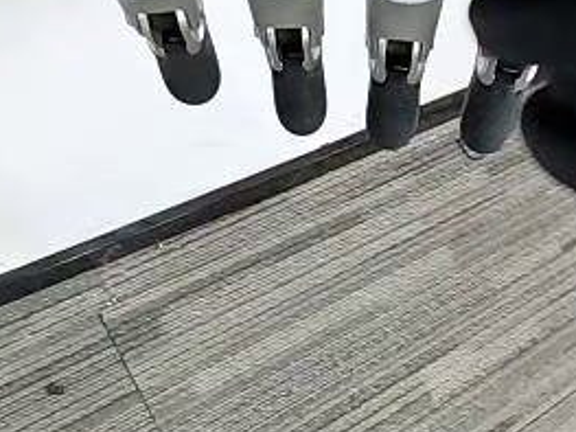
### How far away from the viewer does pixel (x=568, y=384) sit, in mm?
Close to 718 mm.

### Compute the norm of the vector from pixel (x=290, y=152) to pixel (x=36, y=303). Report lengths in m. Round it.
The distance is about 0.26 m.

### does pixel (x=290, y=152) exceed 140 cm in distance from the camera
no

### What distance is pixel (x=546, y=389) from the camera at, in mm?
Pixel (x=546, y=389) sits about 706 mm away.

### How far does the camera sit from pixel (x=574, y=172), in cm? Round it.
Somewhere near 6 cm.

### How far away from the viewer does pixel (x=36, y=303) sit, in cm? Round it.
Pixel (x=36, y=303) sits about 58 cm away.

